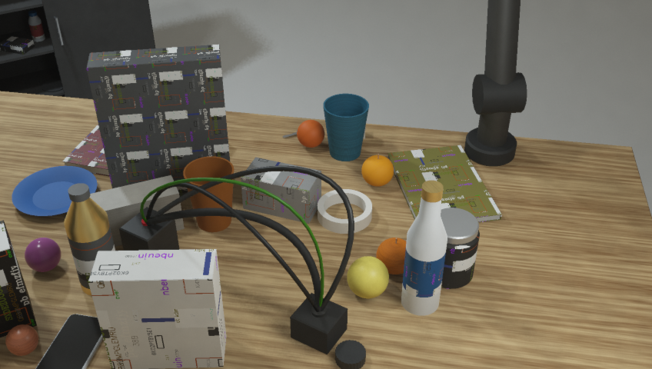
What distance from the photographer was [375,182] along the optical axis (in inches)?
55.73

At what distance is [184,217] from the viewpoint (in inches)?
45.82

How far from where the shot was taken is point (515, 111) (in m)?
1.444

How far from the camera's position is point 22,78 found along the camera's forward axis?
10.206ft

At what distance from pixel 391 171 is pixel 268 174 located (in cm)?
23.6

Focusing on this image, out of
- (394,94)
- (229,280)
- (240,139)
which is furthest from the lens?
(394,94)

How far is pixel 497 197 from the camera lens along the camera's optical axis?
1.417 meters

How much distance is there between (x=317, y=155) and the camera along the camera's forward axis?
4.999ft

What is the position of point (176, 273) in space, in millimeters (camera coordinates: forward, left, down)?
(996, 198, 117)

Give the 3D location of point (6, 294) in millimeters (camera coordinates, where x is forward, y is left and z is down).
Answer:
(1102, 467, 161)

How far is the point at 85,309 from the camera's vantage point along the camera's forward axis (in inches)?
46.72

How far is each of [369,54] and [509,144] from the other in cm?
228.2

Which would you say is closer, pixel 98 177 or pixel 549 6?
pixel 98 177

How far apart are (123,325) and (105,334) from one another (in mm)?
33

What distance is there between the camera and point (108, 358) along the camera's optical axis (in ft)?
3.637

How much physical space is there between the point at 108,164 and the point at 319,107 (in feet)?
6.644

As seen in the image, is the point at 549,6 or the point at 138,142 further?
the point at 549,6
